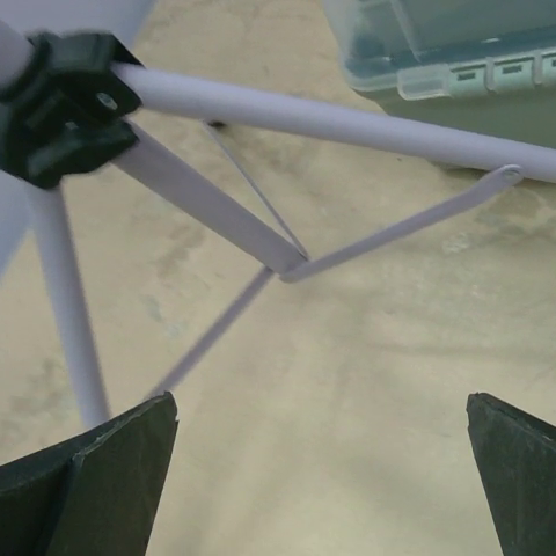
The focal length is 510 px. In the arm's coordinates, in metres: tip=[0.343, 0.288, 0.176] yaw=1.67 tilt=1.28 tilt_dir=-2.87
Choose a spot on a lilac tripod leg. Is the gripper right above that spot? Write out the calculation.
Lilac tripod leg: pixel (502, 178)
Spot straight below the gripper: (470, 476)
Offset right in the picture ≈ 0.057 m
Offset up in the picture ≈ 0.097 m
Picture right, in the arm's axes = (cos(yaw), sin(yaw)) = (cos(1.67), sin(1.67)) = (-0.099, 0.995)
Picture up, in the arm's axes = (-sin(yaw), cos(yaw)) = (-0.995, -0.099)
Move = offset right × picture right + offset up × picture up = 0.057 × (-0.099, 0.995) + 0.097 × (-0.995, -0.099) = (-0.102, 0.047) m
New position = tip + move = (0.343, 0.288) + (-0.102, 0.047) = (0.241, 0.335) m
Distance to move = √((-0.102)² + 0.047²) = 0.112 m
Lined up (within 0.02 m)? 0.112 ≥ 0.02, so no
